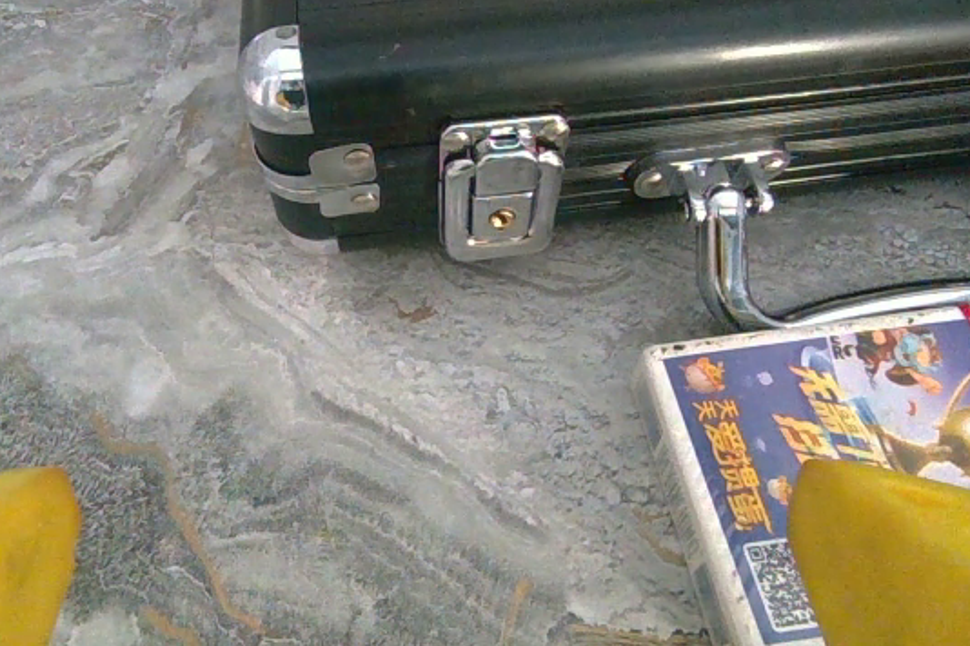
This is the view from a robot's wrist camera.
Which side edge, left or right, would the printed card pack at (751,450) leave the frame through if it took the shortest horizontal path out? right
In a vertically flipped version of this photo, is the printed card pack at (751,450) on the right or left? right
